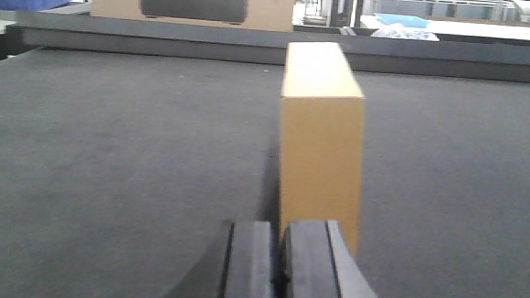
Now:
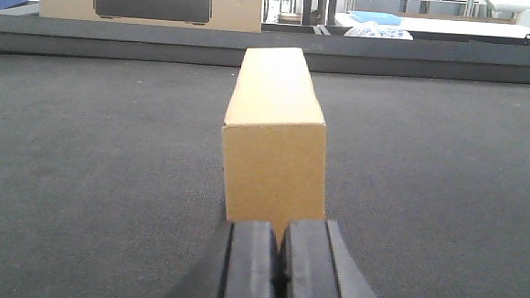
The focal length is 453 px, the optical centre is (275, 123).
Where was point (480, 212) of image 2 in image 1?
[496, 193]
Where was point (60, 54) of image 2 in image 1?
[108, 50]
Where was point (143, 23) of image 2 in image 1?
[183, 22]
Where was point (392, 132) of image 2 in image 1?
[417, 124]
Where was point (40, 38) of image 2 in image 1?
[90, 36]
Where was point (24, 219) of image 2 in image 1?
[98, 185]
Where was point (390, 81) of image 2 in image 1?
[416, 80]
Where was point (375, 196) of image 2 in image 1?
[400, 178]
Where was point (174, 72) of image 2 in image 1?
[212, 68]
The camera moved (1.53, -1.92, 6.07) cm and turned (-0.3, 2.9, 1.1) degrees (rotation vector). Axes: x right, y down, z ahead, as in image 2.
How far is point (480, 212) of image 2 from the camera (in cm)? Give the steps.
Same point in image 1: (496, 193)
Lens distortion: small
Without the rotation = (496, 193) rotated by (0.3, -2.9, -1.1) degrees = (469, 185)
Parallax in y = 185 − 212 = -27 px
Pixels from centre = 185 − 123 = 62 px
Depth = (focal length × move down − pixels from centre × move ahead) / parallax = (453 × (-1.92) − 62 × 6.07) / (-27) = (-869.76 − 376.34) / (-27) = -1246.1 / (-27) = 46.2 cm
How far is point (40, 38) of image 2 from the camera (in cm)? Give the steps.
Same point in image 1: (90, 36)
Lens distortion: small
Without the rotation = (90, 36) rotated by (0.3, -2.9, -1.1) degrees = (61, 35)
Parallax in x = 61 − 40 = 21 px
Pixels from centre = 61 − 275 = -214 px
Depth = (focal length × move right − pixels from centre × move ahead) / parallax = (453 × 1.53 − (-214) × 6.07) / 21 = (693.09 − (-1298.98)) / 21 = 1992.07 / 21 = 94.9 cm
